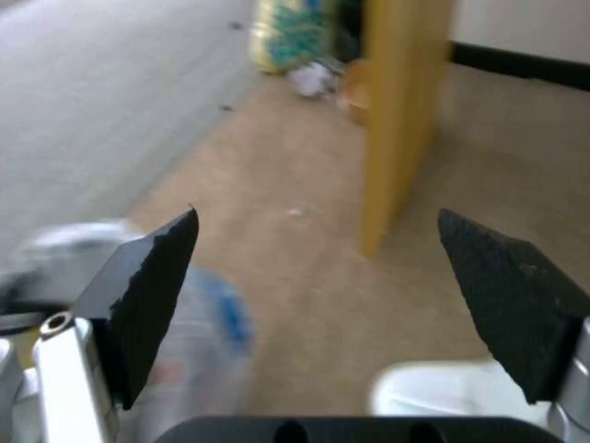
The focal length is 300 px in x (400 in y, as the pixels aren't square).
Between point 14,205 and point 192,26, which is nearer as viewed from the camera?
point 14,205

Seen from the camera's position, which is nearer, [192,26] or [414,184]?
[414,184]

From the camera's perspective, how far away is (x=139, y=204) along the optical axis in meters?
0.79

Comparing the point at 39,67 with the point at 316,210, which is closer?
the point at 316,210

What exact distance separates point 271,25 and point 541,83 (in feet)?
2.62

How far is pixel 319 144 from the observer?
809 mm

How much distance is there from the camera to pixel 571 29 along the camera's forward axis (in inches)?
29.18

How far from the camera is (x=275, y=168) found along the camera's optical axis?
782 mm

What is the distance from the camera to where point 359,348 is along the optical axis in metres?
0.51

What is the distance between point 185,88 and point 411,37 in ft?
2.92

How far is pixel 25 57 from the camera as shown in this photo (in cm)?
150.4

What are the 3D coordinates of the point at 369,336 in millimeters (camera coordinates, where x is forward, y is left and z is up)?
(514, -131, -150)

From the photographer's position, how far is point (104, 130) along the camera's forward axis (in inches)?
40.15

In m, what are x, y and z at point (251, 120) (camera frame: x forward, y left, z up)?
(0.917, 0.135, 0.234)

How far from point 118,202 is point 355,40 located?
764mm

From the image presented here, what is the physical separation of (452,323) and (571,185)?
387 millimetres

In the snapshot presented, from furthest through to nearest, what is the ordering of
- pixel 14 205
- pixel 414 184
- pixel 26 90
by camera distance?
pixel 26 90 > pixel 14 205 > pixel 414 184

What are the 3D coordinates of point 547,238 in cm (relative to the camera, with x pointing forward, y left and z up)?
(56.2, -48.9, -2.4)

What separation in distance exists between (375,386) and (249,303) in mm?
257

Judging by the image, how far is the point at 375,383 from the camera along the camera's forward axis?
0.47 meters

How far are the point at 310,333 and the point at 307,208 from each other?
235 mm

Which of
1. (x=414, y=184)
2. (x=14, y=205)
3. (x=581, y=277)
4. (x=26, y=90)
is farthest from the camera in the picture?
(x=26, y=90)

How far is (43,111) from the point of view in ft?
3.81
